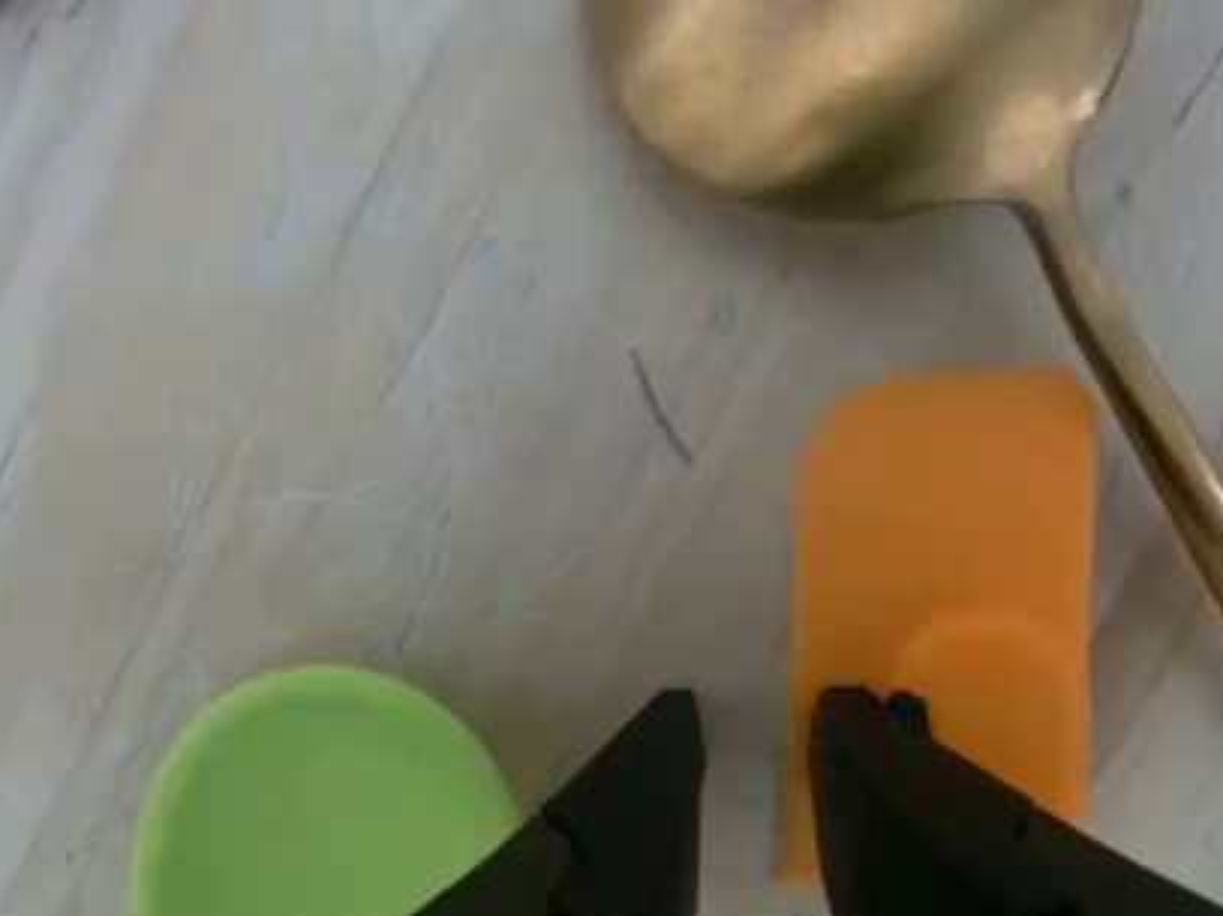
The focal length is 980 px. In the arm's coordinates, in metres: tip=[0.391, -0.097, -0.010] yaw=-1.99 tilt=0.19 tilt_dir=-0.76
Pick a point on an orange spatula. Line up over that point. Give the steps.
Orange spatula: pixel (951, 614)
Going straight down, the gripper lands at: (740, 720)
Error right in the image ≈ 0.021 m
Error up in the image ≈ 0.014 m
Image right, in the arm's axes = (cos(yaw), sin(yaw)) = (cos(-1.99), sin(-1.99)) = (-0.407, -0.913)
Image up, in the arm's axes = (-sin(yaw), cos(yaw)) = (0.913, -0.407)
Move = error right × image right + error up × image up = 0.021 × (-0.407, -0.913) + 0.014 × (0.913, -0.407) = (0.004, -0.025) m
New position = tip + move = (0.391, -0.097) + (0.004, -0.025) = (0.395, -0.122) m
Distance to move = √(0.004² + (-0.025)²) = 0.025 m
Lined up before the move (within 0.02 m)? 0.025 ≥ 0.02, so no
